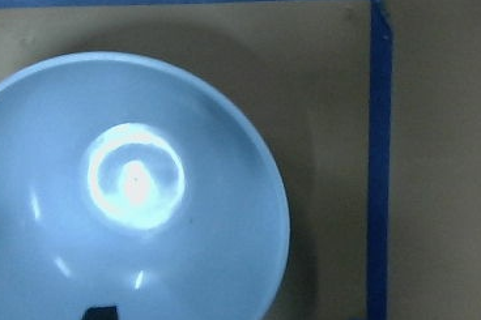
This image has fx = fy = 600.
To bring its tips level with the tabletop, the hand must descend 12.1 cm.
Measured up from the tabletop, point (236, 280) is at 3.2 cm.
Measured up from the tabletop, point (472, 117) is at 0.0 cm.
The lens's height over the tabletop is 26.4 cm.
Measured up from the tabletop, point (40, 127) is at 2.0 cm.
